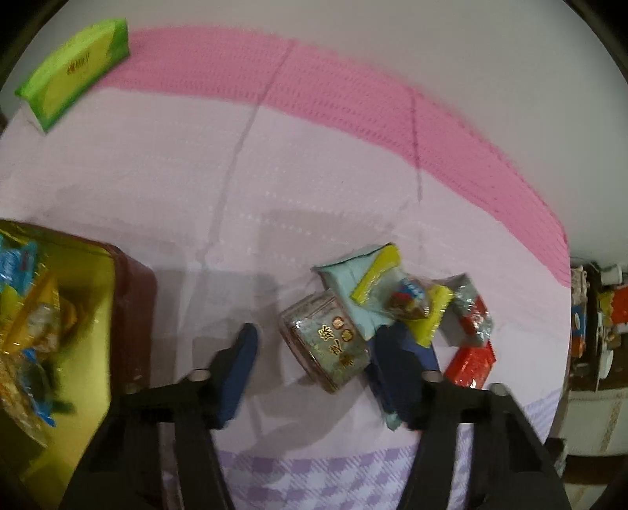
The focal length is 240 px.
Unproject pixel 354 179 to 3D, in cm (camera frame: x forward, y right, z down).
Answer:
(17.4, 3.0, -6.6)

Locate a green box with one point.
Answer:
(79, 71)

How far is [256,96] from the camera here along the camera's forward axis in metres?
0.164

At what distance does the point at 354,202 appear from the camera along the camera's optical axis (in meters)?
0.170

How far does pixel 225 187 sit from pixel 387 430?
205mm

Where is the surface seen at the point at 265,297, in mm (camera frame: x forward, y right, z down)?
(137, -29, 18)

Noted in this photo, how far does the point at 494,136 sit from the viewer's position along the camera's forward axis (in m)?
0.262

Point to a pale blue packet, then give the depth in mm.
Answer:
[349,283], 140 mm

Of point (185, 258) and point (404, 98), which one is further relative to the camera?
point (404, 98)

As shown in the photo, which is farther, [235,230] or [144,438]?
[235,230]

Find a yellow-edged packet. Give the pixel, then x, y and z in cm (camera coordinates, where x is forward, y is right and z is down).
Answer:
(408, 302), at (12.6, 5.2, 2.1)

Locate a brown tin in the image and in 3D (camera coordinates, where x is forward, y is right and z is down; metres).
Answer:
[134,314], at (0.086, -0.083, 0.022)

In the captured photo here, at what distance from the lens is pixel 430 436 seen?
0.157 ft

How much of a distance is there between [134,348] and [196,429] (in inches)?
2.50

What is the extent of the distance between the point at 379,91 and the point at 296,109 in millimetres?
117

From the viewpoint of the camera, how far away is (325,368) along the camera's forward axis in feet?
0.383

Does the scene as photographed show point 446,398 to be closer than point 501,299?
Yes

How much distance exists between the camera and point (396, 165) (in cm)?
19.3

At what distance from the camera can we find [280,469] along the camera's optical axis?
0.113 m

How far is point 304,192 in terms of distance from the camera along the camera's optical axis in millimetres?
158

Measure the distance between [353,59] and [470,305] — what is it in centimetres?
29.6
